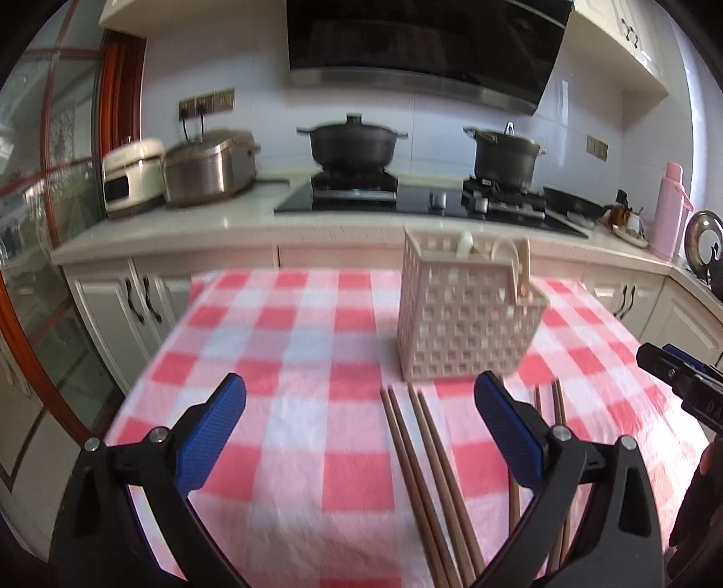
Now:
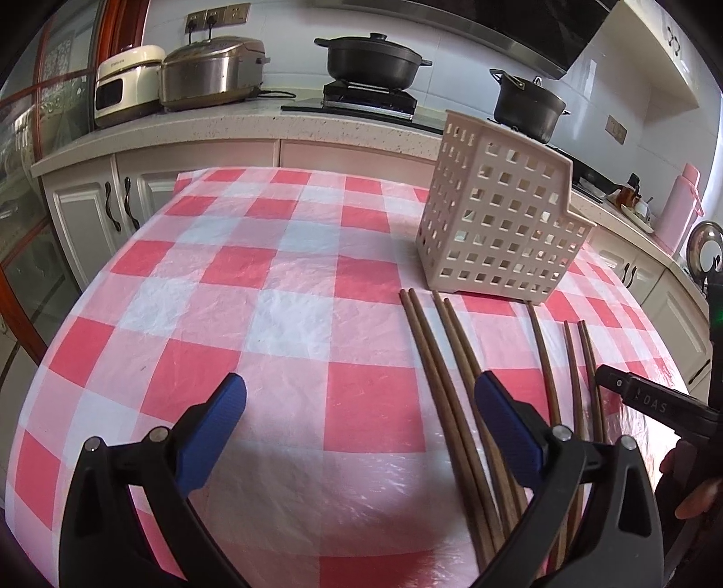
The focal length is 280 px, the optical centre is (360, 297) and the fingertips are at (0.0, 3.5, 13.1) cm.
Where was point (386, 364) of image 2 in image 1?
[368, 450]
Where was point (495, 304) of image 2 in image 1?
[464, 386]
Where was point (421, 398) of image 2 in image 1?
[394, 473]
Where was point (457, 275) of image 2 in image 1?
[426, 371]
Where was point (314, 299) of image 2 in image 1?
[313, 403]
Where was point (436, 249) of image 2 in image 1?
[405, 353]
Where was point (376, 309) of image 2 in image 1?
[361, 407]
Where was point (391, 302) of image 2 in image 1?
[373, 400]
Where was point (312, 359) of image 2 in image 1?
[312, 450]
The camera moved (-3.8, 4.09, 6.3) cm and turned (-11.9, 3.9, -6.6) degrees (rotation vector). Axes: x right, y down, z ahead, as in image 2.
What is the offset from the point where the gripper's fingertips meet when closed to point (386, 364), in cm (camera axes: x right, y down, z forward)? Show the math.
Same point in image 1: (368, 450)
Lens distortion: large, but it has little effect on this depth
Corrected for the turn = (368, 450) rotated by (11.9, -3.9, 6.6) degrees = (336, 380)
Parallax in x = 336 - 386 = -50 px
Pixels from centre = 336 - 360 = -24 px
Depth = (focal length * move right - pixels from centre * move ahead) / parallax = (280 * (-3.8) - (-24) * 6.3) / (-50) = (-1064 - (-151.2)) / (-50) = -912.8 / (-50) = 18.3 cm
Right of the camera = (x - centre x) * depth / focal length = (386 - 360) * 18.3 / 280 = 1.7 cm
Down from the camera = (y - centre y) * depth / focal length = (364 - 297) * 18.3 / 280 = 4.4 cm
Offset = (right, down, depth) - fingertips = (1.7, 4.4, 18.3) - (0.0, 3.5, 13.1) = (1.7, 0.9, 5.2) cm
Between the fingers? no
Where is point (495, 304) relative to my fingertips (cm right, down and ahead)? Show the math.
Same point in image 1: (464, 386)
Lens distortion: small
Corrected for the turn = (464, 386) rotated by (11.9, -3.9, 6.6) degrees = (432, 333)
Parallax in x = 432 - 495 = -63 px
Pixels from centre = 432 - 360 = 72 px
Depth = (focal length * move right - pixels from centre * move ahead) / parallax = (280 * (-3.8) - 72 * 6.3) / (-63) = (-1064 - 453.6) / (-63) = -1517.6 / (-63) = 24.1 cm
Right of the camera ~ 12.7 cm
Down from the camera ~ 0.6 cm
Offset = (right, down, depth) - fingertips = (12.7, 0.6, 24.1) - (0.0, 3.5, 13.1) = (12.7, -2.9, 11.0) cm
Between the fingers? no
